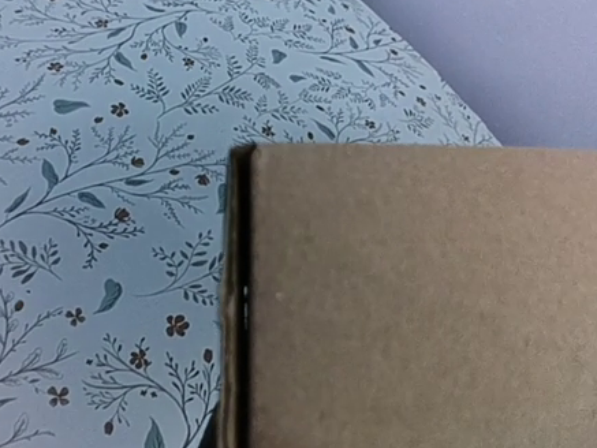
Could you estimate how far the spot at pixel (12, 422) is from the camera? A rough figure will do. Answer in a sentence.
Looking through the camera, the spot at pixel (12, 422) is about 223mm away.

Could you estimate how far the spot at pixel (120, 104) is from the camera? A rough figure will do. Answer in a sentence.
Looking through the camera, the spot at pixel (120, 104) is about 384mm away.

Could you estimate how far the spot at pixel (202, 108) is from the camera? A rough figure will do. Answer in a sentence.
Looking through the camera, the spot at pixel (202, 108) is about 423mm away.

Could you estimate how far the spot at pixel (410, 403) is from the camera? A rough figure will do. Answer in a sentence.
Looking through the camera, the spot at pixel (410, 403) is about 53mm away.

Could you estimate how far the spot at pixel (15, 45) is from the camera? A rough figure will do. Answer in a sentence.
Looking through the camera, the spot at pixel (15, 45) is about 366mm away.

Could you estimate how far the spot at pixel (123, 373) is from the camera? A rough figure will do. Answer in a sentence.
Looking through the camera, the spot at pixel (123, 373) is about 271mm away.

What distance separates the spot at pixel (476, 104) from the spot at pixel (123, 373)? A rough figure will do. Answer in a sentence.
In the real scene, the spot at pixel (476, 104) and the spot at pixel (123, 373) are separated by 658mm, point to point.

